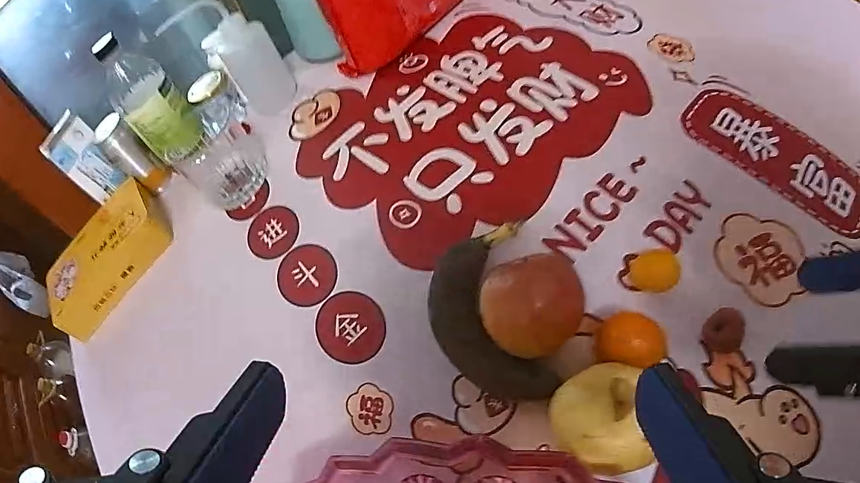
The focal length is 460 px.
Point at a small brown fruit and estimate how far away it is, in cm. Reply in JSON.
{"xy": [722, 332], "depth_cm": 25.9}
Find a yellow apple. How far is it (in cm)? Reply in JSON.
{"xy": [598, 425], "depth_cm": 22.0}
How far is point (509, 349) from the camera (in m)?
0.28
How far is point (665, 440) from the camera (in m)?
0.09
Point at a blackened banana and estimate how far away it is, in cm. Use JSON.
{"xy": [458, 326], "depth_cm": 29.8}
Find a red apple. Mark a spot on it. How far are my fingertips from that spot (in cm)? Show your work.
Where the fingertips would meet: at (453, 361), depth ≈ 13.1 cm
Red apple: at (532, 306), depth ≈ 26.5 cm
Forward = object depth − fingertip depth = 26.5 − 13.1 = 13.4 cm
Right of the fingertips ≈ 4.6 cm
Down from the fingertips ≈ 0.3 cm
Distance = √(forward² + right² + down²) = √(13.4² + 4.6² + 0.3²) = 14.2 cm
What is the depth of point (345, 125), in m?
0.47
